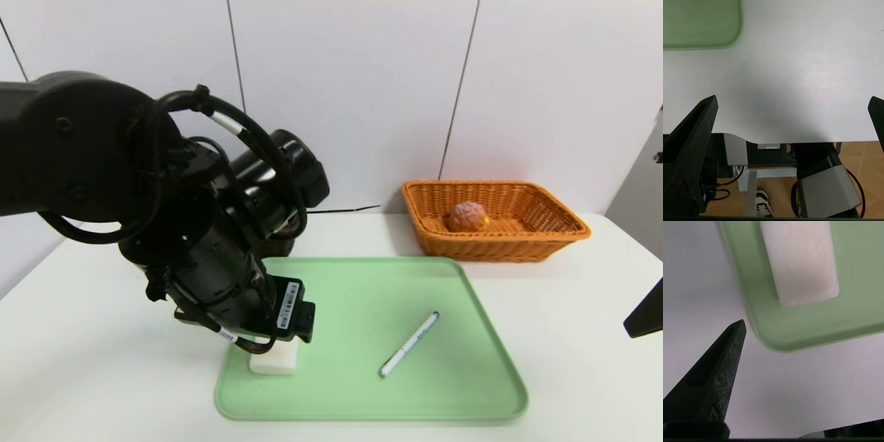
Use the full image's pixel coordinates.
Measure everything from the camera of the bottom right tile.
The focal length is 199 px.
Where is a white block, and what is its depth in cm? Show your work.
Location: (800, 260)
Edges: (770, 264), (834, 255)
Size in pixels = sqrt((834 - 770)^2 + (264 - 255)^2) = 65 px
Actual size ≈ 5.9 cm
Depth = focal length * actual size / size in pixels = 199 * 5.9 / 65 = 18.1 cm
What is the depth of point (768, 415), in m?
0.27
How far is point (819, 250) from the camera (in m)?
0.18
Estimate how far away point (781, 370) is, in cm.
25.0
